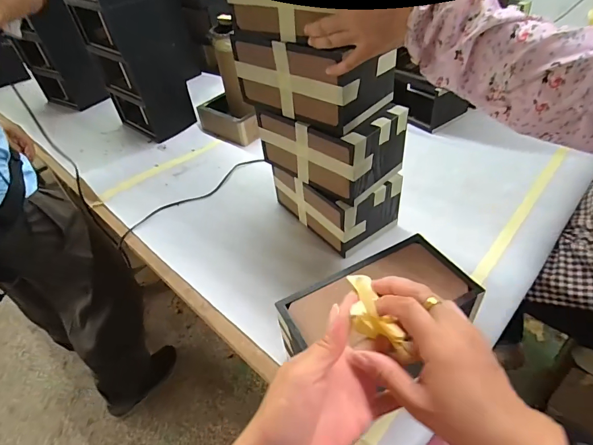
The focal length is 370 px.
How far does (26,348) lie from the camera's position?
133.9 centimetres

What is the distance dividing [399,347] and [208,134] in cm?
85.9

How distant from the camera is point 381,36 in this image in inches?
15.83

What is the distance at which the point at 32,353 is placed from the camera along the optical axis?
1.326 meters

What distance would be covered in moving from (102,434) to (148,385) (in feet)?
0.614

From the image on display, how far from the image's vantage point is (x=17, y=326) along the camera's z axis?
138.0cm

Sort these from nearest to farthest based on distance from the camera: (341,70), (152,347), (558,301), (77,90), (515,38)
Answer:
(515,38), (341,70), (558,301), (77,90), (152,347)

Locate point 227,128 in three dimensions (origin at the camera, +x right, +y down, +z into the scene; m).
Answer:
(-0.174, -0.240, 0.930)

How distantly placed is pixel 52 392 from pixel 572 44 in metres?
1.592

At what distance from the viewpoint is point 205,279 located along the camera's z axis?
0.642 meters

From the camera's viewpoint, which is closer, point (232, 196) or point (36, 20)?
point (232, 196)

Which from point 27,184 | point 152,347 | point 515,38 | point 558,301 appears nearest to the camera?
point 515,38

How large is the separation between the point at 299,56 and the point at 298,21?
4.2 cm

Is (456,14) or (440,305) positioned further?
(456,14)

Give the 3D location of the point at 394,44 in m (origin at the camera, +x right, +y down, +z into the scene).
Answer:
(0.108, -0.196, 0.402)

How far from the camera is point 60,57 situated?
109.2cm

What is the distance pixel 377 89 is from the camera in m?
0.535

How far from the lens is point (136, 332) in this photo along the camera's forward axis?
1049 millimetres

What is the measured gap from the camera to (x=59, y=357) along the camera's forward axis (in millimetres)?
1295

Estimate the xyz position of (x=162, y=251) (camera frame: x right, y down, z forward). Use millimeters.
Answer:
(-254, 54, 691)

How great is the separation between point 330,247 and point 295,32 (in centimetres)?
34.7

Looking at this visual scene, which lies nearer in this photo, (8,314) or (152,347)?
(152,347)

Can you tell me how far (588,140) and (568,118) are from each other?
27 millimetres
